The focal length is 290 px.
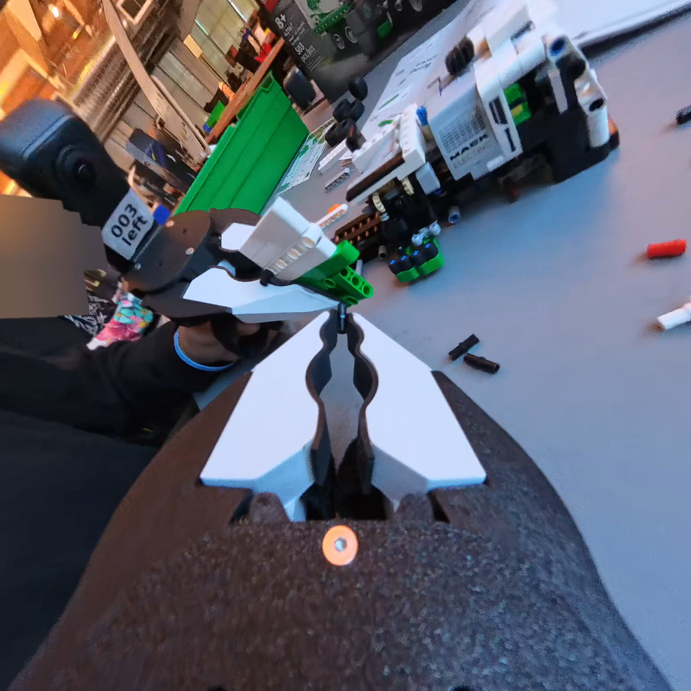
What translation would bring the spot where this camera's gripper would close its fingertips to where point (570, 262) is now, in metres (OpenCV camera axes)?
(0.105, -0.023, -0.019)

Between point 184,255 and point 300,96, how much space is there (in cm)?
66.5

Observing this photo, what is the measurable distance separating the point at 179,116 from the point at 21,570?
1239 mm

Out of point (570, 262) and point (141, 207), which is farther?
point (141, 207)

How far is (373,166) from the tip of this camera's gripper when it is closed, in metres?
0.097

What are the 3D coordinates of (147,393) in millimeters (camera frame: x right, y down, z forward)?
(-222, 54, 325)

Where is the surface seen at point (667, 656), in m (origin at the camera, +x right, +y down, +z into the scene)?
(0.083, 0.080, 0.075)

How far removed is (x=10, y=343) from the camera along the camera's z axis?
2.325 ft

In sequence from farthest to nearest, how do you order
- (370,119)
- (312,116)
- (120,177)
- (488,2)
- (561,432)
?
(312,116) > (370,119) > (488,2) > (120,177) > (561,432)

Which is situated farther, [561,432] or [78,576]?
[78,576]

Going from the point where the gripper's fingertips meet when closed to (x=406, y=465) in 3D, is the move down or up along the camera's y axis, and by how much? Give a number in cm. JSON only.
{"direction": "down", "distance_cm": 4.3}

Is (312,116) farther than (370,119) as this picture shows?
Yes

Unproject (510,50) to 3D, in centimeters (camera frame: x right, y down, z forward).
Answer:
(7.0, -12.5, 12.3)

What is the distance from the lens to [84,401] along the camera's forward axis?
12.08 inches

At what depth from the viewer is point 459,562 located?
0.047 metres

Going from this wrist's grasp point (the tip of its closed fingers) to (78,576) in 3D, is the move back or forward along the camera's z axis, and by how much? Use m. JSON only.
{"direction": "forward", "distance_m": 0.043}

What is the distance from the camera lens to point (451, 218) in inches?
7.52

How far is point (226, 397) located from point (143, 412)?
340 mm

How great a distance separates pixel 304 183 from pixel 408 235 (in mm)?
328

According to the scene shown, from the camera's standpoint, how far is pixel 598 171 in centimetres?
14.3

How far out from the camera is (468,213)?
190 millimetres

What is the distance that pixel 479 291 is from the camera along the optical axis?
159mm

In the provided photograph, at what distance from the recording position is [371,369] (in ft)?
0.317

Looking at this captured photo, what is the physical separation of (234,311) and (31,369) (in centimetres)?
26.9

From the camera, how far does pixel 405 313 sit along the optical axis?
0.190m

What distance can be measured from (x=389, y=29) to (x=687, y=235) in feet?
1.640

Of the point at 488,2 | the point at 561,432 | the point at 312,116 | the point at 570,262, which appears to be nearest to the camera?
the point at 561,432
